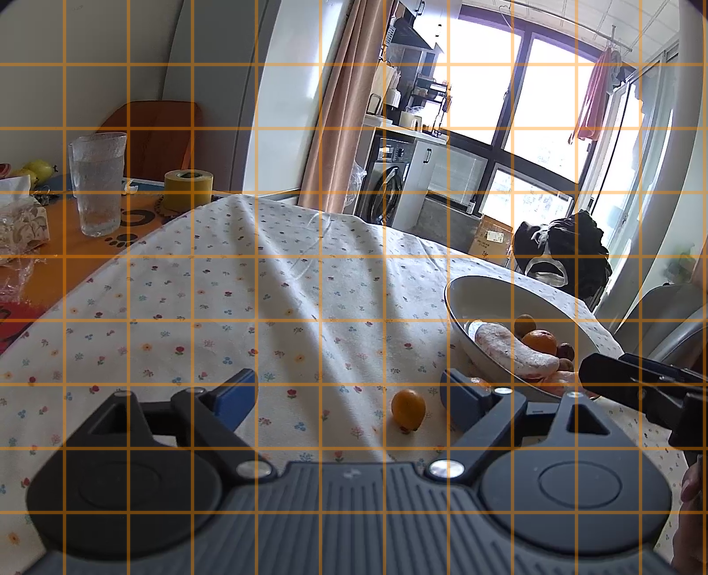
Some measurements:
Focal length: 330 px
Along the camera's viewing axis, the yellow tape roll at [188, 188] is 0.43 meters out.
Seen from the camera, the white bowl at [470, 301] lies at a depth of 0.35 meters.
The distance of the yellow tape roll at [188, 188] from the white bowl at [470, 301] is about 0.42 meters.
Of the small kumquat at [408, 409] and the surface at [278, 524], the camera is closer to the surface at [278, 524].
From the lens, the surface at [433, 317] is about 0.35 meters away.
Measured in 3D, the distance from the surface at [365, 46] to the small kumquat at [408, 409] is 1.30 meters.
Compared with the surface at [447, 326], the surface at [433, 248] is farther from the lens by 0.20 meters.
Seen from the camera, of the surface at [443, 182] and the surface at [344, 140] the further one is the surface at [443, 182].
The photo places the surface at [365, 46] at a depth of 1.00 meters.
